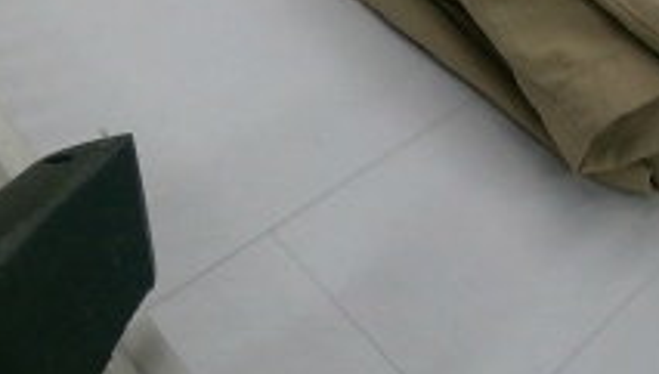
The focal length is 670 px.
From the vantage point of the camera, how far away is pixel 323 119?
0.247 metres

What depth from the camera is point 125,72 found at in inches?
10.06

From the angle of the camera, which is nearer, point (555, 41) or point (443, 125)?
point (555, 41)

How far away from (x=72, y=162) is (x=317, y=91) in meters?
0.172

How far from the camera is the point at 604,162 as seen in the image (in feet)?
0.694

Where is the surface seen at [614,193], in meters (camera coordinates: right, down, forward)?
(0.103, 0.002, 0.233)

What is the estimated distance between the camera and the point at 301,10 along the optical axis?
28.2cm

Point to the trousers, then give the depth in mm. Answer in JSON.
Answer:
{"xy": [607, 1], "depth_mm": 203}

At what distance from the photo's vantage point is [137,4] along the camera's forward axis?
0.914 ft

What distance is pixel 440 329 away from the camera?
7.80 inches

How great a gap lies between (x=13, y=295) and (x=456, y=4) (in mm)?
223

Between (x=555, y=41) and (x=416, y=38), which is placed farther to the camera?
(x=416, y=38)

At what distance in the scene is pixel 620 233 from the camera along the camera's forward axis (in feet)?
0.729

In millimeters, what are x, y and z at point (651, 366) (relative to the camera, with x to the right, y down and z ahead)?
(98, 55, 193)

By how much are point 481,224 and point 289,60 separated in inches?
3.90

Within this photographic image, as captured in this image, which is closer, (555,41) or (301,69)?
(555,41)

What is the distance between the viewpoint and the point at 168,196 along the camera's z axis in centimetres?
22.3

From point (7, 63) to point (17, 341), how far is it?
0.691 ft
